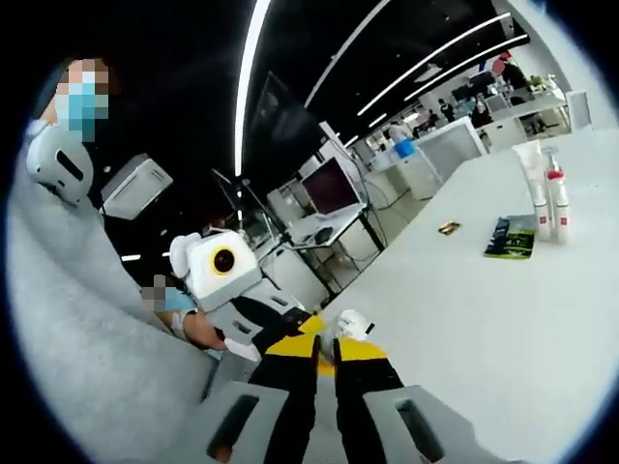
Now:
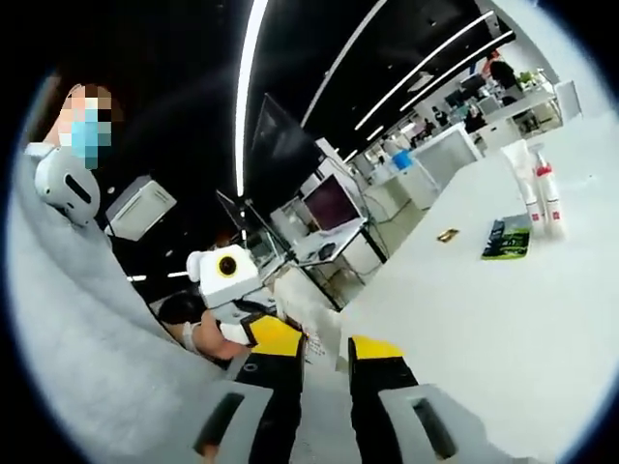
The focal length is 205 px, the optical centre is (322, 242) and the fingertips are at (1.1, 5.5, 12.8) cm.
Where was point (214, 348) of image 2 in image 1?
[202, 338]
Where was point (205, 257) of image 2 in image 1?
[197, 249]
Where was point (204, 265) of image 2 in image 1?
[196, 259]
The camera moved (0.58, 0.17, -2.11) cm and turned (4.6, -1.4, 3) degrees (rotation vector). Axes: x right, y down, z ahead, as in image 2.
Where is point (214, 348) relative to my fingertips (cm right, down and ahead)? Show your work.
Same point in image 1: (202, 338)
Lens distortion: too large to triangulate
Depth ~ 23.6 cm
Right of the camera ~ -15.5 cm
Down from the camera ~ 15.3 cm
Offset = (right, down, depth) - fingertips = (-15.5, 15.3, 23.6) - (1.1, 5.5, 12.8) = (-16.6, 9.8, 10.8) cm
Would closing now pinch that exact spot? no
